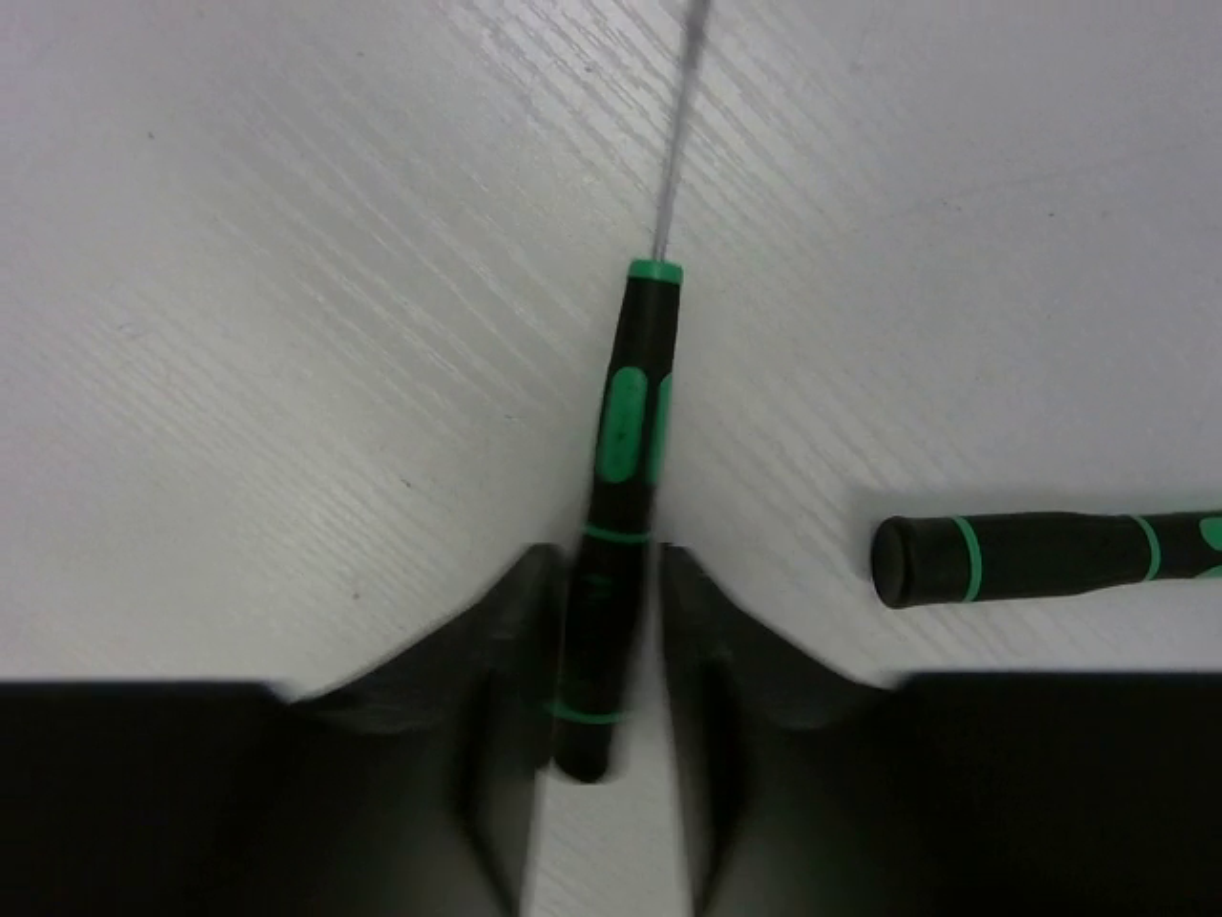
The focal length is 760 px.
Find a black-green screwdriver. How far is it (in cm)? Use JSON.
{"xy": [631, 411], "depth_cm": 13.7}
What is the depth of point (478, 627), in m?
0.10
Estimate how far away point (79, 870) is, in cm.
2.9
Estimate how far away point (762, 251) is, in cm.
13.7
